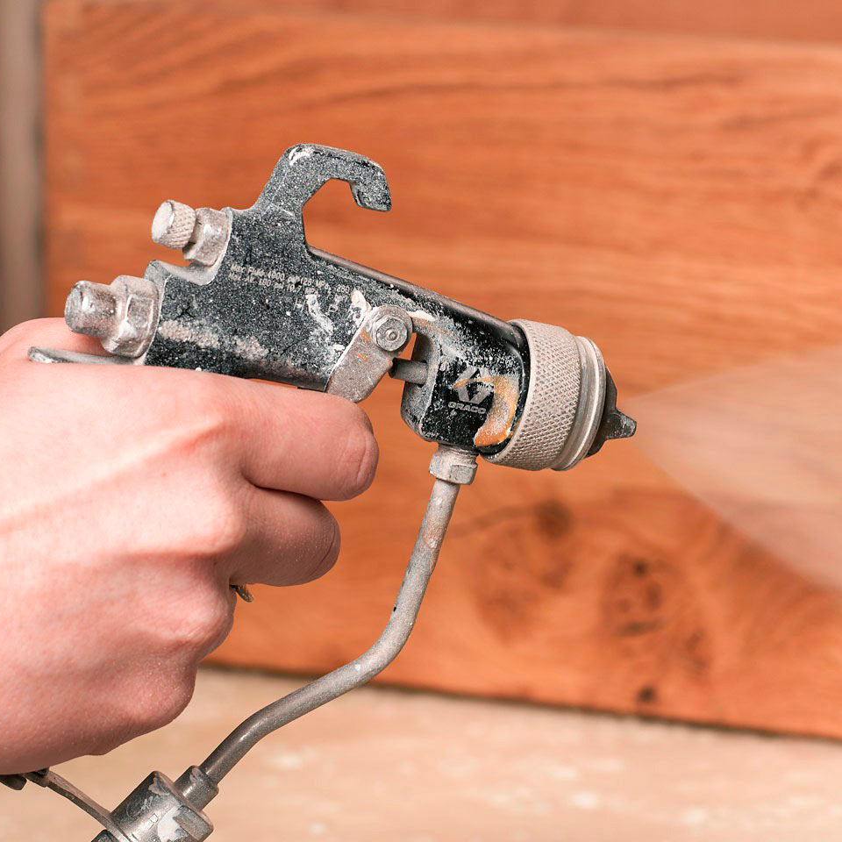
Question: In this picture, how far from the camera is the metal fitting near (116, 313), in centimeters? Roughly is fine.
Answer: Approx. 46 centimeters

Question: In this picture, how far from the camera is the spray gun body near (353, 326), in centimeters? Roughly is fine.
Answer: Approx. 49 centimeters

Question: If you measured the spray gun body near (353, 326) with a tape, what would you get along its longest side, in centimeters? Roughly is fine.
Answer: Approx. 15 centimeters

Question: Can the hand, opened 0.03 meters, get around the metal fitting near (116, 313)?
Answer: Yes

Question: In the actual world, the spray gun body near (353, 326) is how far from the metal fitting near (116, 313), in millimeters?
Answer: Approx. 62 millimeters

